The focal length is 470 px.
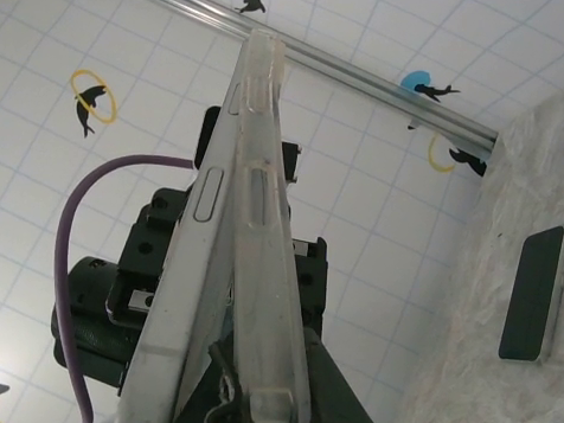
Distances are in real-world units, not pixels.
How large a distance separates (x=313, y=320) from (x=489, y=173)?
2.075ft

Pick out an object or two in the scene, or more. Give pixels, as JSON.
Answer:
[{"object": "clear phone case", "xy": [264, 196]}]

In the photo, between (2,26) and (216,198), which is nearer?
(216,198)

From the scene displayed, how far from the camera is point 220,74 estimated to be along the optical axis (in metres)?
0.823

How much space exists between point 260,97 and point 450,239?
75.9 cm

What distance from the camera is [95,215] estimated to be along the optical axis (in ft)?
2.497

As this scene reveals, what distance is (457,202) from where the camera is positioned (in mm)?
836

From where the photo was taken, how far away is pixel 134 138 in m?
0.789

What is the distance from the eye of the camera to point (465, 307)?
0.645m

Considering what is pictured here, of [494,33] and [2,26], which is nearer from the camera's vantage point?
[494,33]

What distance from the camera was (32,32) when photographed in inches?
31.27

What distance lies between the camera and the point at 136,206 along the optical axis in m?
0.771

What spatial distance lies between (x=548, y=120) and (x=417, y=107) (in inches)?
9.05

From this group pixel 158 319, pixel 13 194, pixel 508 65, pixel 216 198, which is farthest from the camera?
pixel 13 194

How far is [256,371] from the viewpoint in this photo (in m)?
0.075

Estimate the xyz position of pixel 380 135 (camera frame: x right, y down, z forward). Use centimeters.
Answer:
(17.8, -13.8, 84.0)

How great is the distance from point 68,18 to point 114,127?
228 millimetres

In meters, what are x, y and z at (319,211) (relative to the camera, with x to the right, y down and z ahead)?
(0.063, -0.001, 0.805)
